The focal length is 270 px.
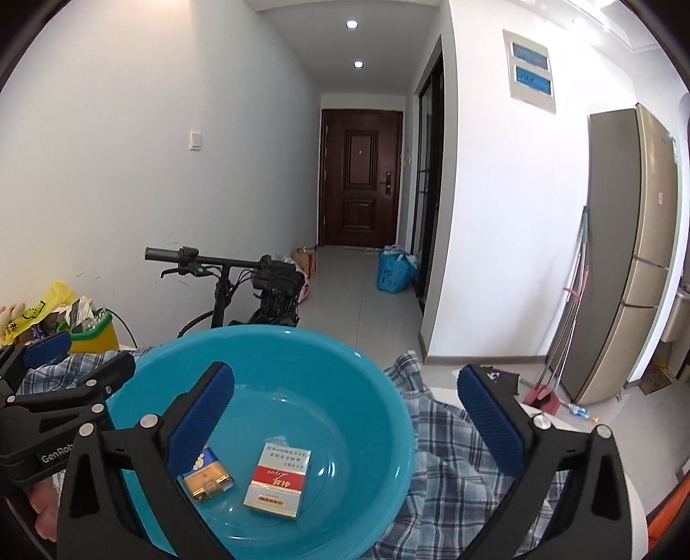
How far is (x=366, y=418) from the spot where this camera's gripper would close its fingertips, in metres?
0.173

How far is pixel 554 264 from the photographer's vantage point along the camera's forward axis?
1241mm

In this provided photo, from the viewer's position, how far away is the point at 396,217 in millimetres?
3872

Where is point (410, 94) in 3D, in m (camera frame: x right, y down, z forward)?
(0.865, -2.519, 2.691)

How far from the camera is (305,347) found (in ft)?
1.172

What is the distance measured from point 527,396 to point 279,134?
2.743 meters

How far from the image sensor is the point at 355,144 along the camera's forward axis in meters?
3.516

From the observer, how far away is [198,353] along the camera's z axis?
336 mm

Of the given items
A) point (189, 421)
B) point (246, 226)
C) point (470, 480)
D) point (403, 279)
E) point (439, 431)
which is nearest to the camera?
point (189, 421)

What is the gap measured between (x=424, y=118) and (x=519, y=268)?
2015 mm

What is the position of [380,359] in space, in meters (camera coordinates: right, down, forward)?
(0.237, 0.462, 1.657)

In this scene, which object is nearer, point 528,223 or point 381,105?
point 528,223

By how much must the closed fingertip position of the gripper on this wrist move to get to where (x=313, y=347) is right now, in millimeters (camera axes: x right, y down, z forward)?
(-41, 44, 223)

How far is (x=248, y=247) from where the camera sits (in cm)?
180.9

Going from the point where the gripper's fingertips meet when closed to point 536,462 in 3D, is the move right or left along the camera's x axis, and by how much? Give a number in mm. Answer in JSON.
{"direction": "right", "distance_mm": 51}

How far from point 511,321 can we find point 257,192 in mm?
1985

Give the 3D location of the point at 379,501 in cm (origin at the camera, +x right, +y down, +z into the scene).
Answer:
(2.7, 16.1, 15.1)

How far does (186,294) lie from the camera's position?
3.746ft

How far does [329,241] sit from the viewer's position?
4.160 metres

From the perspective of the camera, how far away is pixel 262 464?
9.33 inches

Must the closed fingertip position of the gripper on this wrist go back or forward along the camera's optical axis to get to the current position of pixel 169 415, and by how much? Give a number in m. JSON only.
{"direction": "back", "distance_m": 0.064}

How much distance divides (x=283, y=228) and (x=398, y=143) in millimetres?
2260

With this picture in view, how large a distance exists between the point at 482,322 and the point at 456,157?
970 mm

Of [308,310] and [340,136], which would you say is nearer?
[308,310]

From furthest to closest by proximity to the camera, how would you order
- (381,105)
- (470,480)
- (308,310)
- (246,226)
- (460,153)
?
(381,105) → (308,310) → (246,226) → (460,153) → (470,480)

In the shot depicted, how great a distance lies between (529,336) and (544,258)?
54.7 centimetres
